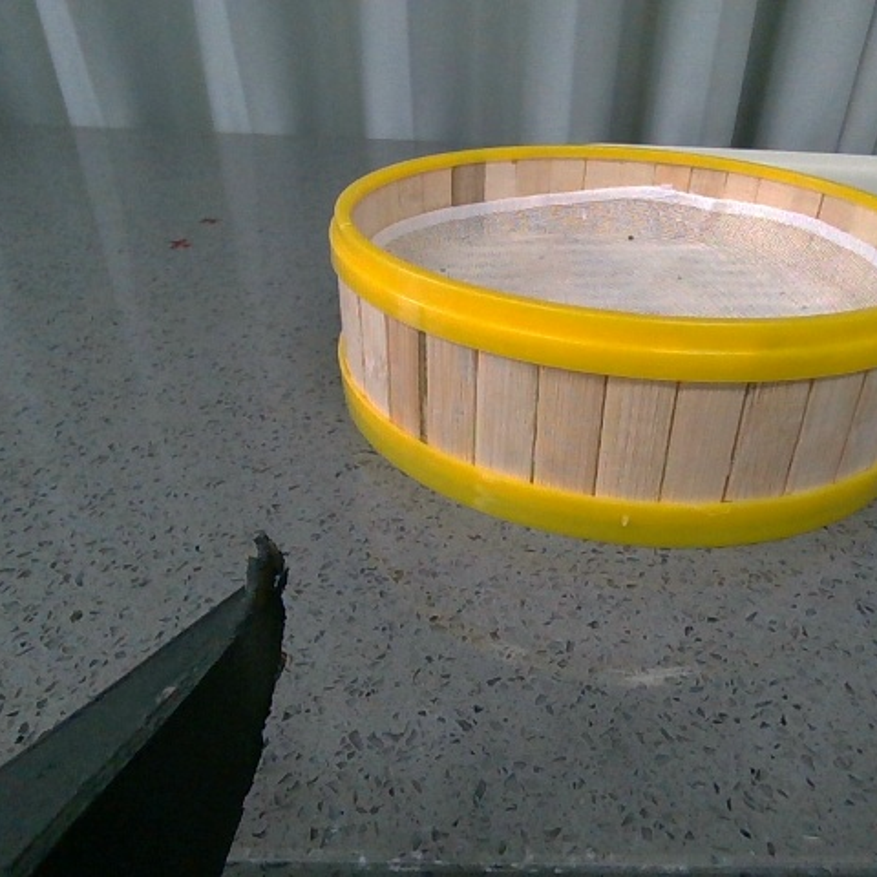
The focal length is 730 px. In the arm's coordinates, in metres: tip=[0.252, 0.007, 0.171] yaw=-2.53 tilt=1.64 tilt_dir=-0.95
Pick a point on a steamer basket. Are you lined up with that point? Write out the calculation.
Steamer basket: at (565, 419)
Where the gripper would land if lowered straight down: (556, 869)
Gap right in the picture ≈ 0.004 m
Gap up in the picture ≈ 0.090 m
Picture right, in the arm's axes = (cos(yaw), sin(yaw)) = (cos(-2.53), sin(-2.53)) = (-0.819, -0.574)
Picture up, in the arm's axes = (-sin(yaw), cos(yaw)) = (0.574, -0.819)
Move = gap right × picture right + gap up × picture up = 0.004 × (-0.819, -0.574) + 0.090 × (0.574, -0.819) = (0.048, -0.076) m
Goal = tip + move = (0.252, 0.007) + (0.048, -0.076) = (0.300, -0.069) m
Length of the move = √(0.048² + (-0.076)²) = 0.090 m
Lined up (within 0.02 m)? 0.090 ≥ 0.02, so no
